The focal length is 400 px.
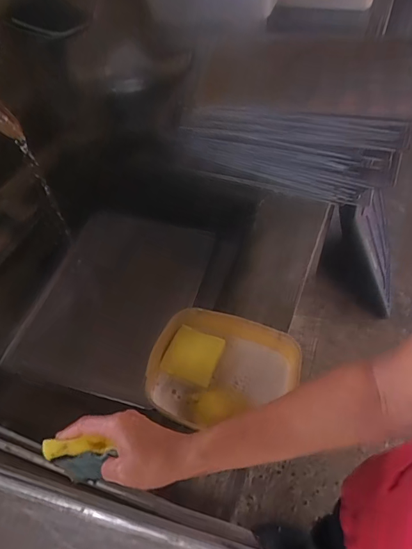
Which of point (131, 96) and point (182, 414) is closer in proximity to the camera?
point (182, 414)

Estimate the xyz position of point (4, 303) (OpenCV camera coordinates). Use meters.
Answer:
(-0.405, 0.058, 0.808)

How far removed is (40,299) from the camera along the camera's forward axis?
2.825ft

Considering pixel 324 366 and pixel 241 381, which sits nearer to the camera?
pixel 241 381

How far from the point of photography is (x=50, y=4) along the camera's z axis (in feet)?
2.696

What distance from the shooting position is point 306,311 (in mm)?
1565

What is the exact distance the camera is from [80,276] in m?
0.917

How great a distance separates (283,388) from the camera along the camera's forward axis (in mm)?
590

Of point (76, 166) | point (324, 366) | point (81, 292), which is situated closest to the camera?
point (81, 292)

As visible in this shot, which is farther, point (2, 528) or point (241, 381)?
point (241, 381)

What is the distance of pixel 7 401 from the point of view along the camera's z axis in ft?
2.372

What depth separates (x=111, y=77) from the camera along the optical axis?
0.931 m

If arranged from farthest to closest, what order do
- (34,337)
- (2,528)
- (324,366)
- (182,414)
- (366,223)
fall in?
1. (324,366)
2. (366,223)
3. (34,337)
4. (182,414)
5. (2,528)

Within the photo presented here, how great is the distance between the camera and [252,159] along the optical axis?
2.932ft

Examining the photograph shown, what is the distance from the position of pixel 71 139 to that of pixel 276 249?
605 millimetres

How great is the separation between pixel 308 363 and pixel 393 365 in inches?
44.67

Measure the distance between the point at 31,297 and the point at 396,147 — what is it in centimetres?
80.2

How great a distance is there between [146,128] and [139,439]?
0.824m

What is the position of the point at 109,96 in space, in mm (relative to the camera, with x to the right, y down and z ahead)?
(-228, -420, 953)

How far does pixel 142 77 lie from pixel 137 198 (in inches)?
12.52

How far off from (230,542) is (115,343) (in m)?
0.557

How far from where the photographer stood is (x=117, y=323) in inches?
37.41

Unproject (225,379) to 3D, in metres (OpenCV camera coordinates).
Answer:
(0.029, 0.156, 0.601)
